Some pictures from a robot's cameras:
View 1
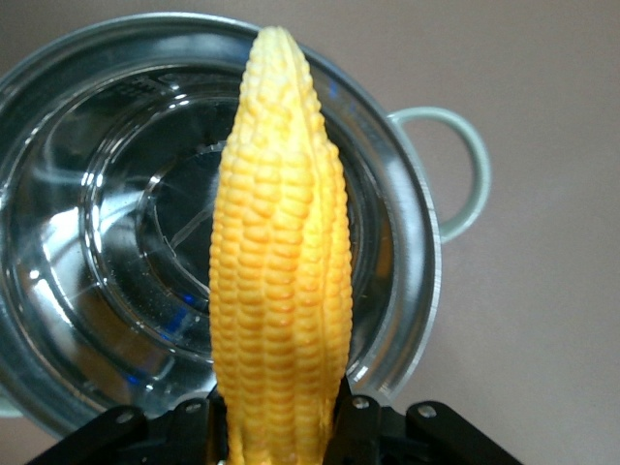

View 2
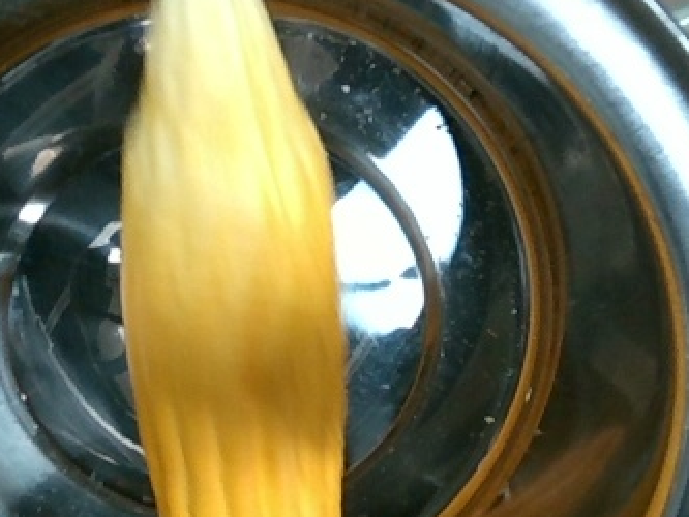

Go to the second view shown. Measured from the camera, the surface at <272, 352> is 15.9 cm away.
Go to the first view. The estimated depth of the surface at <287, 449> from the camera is 12.1 cm.
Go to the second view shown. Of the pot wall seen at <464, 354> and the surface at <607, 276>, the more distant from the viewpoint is the pot wall seen at <464, 354>.
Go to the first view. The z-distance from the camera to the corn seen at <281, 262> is 11.3 cm.
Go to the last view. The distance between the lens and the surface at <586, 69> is 14.7 cm.
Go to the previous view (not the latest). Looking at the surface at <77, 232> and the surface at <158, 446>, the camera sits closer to the surface at <158, 446>.
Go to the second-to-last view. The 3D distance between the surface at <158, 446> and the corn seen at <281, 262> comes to 5.8 cm.
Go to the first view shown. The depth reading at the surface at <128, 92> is 19.5 cm.
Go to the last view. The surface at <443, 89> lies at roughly 20.6 cm from the camera.
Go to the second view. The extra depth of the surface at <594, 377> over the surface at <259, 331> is 5.1 cm.
